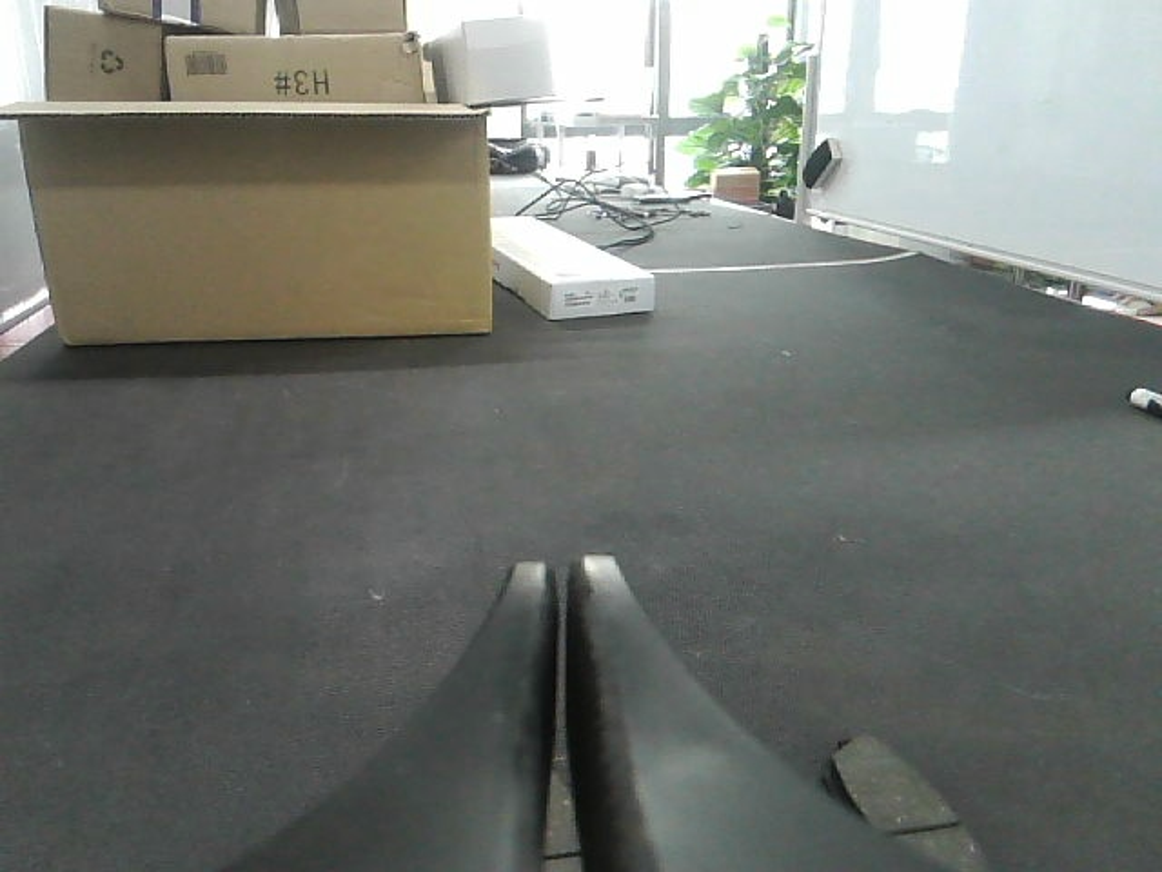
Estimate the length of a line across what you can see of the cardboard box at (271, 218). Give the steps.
Physical size ≈ 44.3 cm
Opposite edges: (37, 224), (488, 214)
Apparent size = √((488 - 37)² + (224 - 214)²) = 451 px
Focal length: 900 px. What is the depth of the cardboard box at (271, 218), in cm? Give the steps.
Distance = focal length · physical size / apparent size = 900 · 44.3 / 451 = 88.4 cm
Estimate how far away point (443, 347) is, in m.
0.964
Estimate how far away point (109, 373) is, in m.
0.875
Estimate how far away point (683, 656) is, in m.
0.435
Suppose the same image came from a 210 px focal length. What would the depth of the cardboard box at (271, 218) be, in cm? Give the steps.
Distance = focal length · physical size / apparent size = 210 · 44.3 / 451 = 20.6 cm
